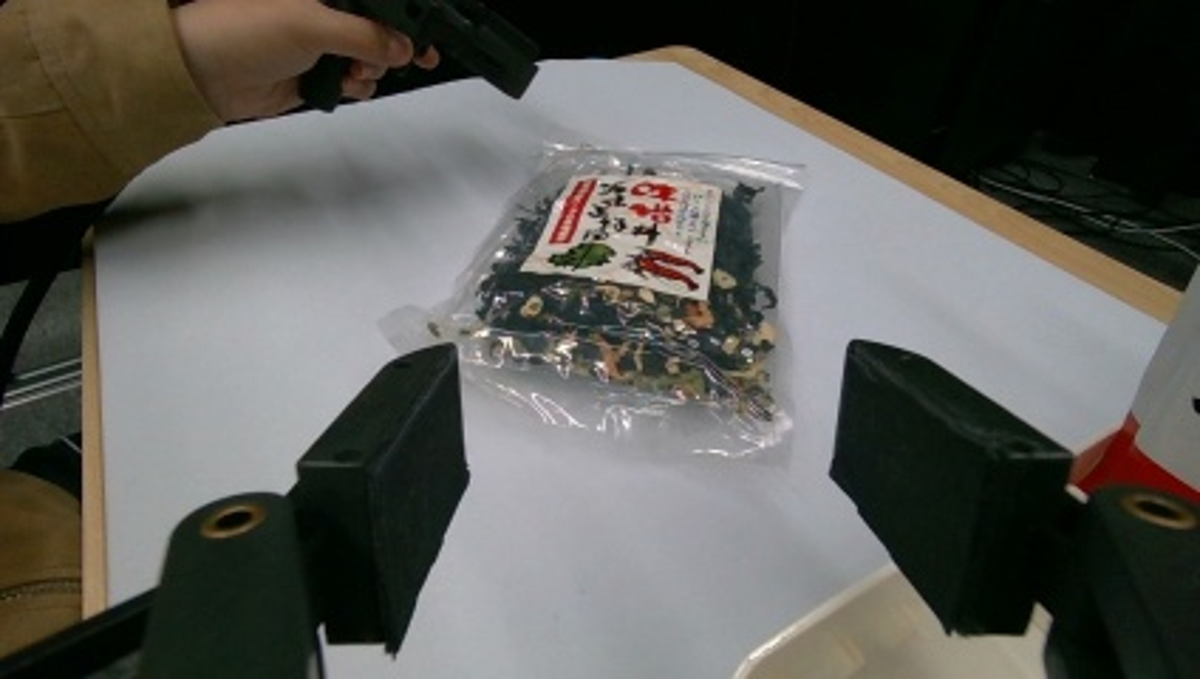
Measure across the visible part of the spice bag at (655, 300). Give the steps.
True span ≈ 17.0 cm
Endpoints: (459, 288), (775, 308)
Apparent span = √((775 - 459)² + (308 - 288)²) = 317 px
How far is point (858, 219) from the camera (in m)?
0.410
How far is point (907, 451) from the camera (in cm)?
8.2
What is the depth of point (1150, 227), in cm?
157.6
